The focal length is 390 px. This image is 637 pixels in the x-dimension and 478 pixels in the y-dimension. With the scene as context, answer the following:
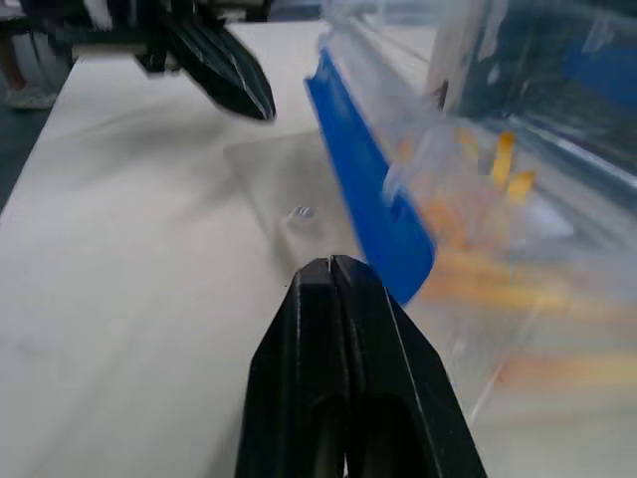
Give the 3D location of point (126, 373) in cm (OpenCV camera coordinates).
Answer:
(-7.0, 5.1, 14.7)

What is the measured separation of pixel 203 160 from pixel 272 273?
0.370 feet

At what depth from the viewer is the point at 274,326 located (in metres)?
0.07

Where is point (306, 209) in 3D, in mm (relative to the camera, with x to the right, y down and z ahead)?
(-4, -16, 215)

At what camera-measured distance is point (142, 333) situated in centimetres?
16.0

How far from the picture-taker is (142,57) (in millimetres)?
192

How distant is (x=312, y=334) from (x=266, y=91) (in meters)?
0.14

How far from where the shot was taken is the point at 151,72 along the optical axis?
0.21m

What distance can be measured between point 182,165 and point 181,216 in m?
0.06

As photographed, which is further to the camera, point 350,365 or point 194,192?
point 194,192

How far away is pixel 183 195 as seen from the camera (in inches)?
9.02

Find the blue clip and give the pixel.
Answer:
(366, 205)

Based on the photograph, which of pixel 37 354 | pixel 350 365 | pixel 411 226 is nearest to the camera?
pixel 350 365

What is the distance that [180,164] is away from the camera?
0.839 ft

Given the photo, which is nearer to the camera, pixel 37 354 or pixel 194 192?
pixel 37 354

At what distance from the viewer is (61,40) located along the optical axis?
6.72 inches

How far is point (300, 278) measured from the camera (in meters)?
0.08

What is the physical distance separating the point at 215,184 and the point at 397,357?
0.643ft
